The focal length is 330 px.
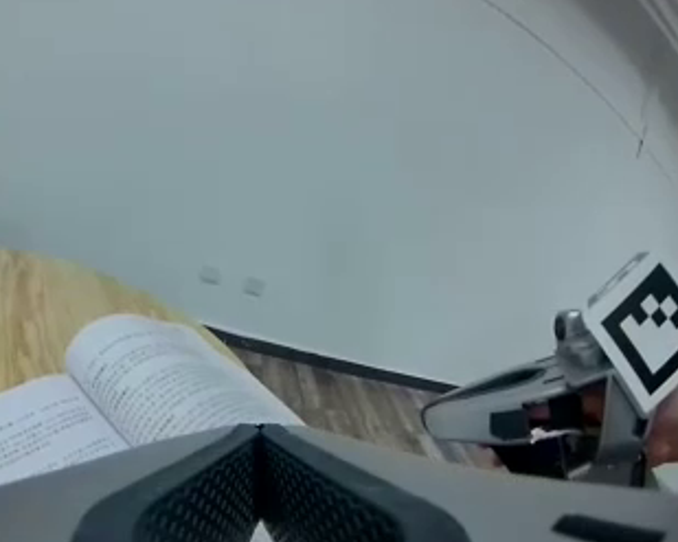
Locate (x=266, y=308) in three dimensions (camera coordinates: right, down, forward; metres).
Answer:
(-0.359, 0.190, 1.630)

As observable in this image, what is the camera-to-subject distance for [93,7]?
945 millimetres

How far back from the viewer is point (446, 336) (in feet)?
6.64

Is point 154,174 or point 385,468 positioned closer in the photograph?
point 385,468

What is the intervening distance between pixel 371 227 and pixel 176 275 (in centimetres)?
98.3

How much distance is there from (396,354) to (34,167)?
7.096ft

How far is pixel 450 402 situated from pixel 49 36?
6.143 feet

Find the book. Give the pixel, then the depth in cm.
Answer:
(12, 428), 13.1 cm

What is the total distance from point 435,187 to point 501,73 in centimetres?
73.1

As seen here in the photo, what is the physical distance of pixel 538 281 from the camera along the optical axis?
6.948ft

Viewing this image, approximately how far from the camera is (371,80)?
1425 millimetres

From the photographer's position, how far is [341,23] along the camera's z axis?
130.1cm

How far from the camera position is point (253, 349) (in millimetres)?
1660

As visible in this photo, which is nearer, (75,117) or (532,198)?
(75,117)

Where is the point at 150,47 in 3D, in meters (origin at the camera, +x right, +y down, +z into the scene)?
(-0.751, -0.975, 1.093)

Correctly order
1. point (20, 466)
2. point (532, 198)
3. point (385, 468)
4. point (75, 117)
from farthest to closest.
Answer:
1. point (532, 198)
2. point (75, 117)
3. point (20, 466)
4. point (385, 468)

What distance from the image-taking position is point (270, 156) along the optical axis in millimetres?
1403

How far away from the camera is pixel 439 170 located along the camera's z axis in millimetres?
1662
